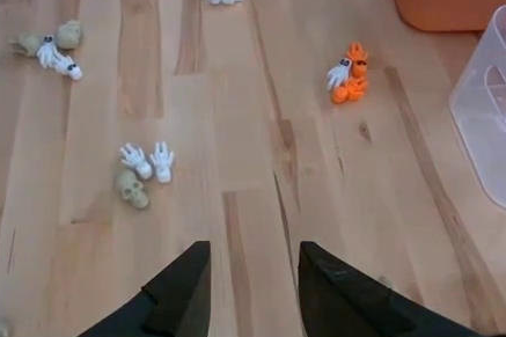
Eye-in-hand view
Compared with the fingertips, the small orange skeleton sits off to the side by 98 mm right.
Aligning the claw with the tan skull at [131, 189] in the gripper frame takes 84 mm left and 39 mm down.
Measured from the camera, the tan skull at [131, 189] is 289 mm away.
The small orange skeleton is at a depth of 329 mm.
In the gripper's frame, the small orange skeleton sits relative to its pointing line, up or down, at 28 mm up.
